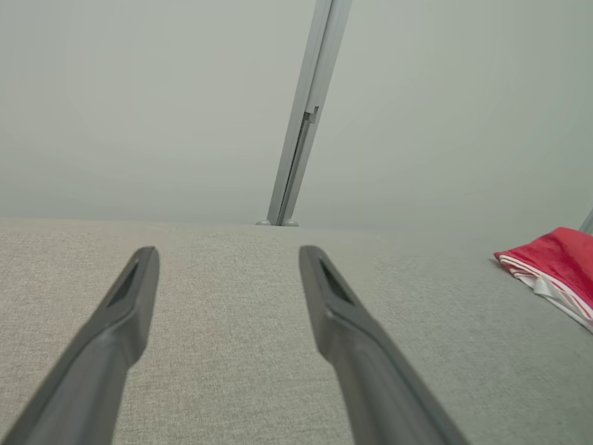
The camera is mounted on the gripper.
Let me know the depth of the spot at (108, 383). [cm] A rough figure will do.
6
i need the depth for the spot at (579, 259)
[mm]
493
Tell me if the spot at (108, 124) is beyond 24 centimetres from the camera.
Yes
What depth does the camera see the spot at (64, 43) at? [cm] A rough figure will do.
51
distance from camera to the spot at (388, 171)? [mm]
881
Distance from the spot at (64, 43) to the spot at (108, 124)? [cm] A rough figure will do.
14
